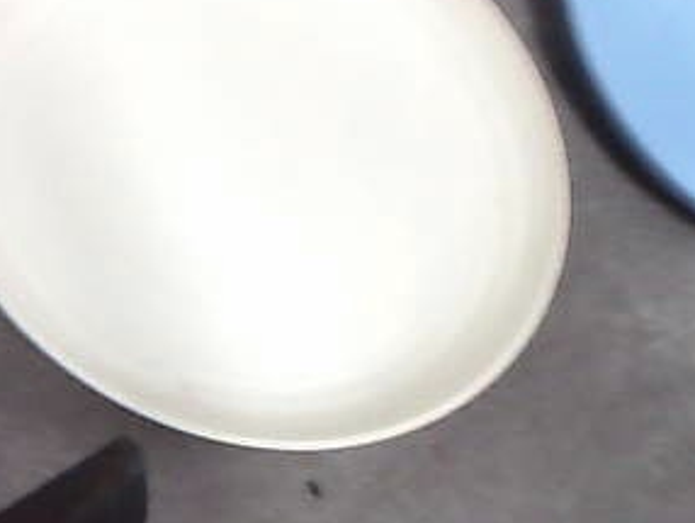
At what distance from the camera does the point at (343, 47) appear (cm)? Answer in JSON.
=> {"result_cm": 39.4}
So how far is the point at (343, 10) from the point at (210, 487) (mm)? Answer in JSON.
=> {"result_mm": 175}
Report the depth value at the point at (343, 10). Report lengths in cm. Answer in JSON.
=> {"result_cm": 39.8}
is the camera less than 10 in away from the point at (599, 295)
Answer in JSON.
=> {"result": false}
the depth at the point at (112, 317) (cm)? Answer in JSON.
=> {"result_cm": 32.4}
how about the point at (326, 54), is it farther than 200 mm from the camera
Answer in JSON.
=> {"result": true}
